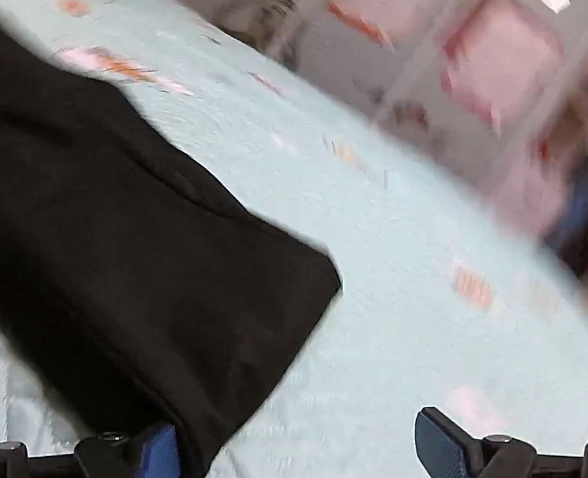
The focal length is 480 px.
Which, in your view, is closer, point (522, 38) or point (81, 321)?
point (81, 321)

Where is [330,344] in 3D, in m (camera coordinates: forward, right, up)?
(0.260, 0.020, -0.058)

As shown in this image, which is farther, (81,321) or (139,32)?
(139,32)

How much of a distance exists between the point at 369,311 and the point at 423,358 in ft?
0.169

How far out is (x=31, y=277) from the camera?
0.166 meters

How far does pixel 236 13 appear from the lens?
8.194ft

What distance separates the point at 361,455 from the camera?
19.5cm

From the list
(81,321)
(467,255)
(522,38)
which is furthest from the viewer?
(522,38)

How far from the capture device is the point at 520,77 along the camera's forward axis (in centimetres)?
224.5

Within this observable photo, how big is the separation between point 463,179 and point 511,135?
36.3 cm

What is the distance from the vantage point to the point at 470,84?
2319mm

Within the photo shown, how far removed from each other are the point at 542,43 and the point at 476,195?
36.78 inches

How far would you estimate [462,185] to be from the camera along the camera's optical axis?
245.2 cm

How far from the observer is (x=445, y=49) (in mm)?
2305

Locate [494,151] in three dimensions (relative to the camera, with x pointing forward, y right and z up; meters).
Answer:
(2.373, 1.049, 0.487)

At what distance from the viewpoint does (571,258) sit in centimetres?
336.5

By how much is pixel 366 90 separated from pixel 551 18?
1113 millimetres

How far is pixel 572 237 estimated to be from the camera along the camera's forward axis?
10.938 ft

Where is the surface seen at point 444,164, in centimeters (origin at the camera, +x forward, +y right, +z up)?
(245.3, 78.8, 40.9)

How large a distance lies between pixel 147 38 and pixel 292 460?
0.780m

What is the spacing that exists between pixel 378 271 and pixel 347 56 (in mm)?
2262

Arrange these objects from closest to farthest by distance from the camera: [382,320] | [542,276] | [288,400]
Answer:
[288,400] → [382,320] → [542,276]
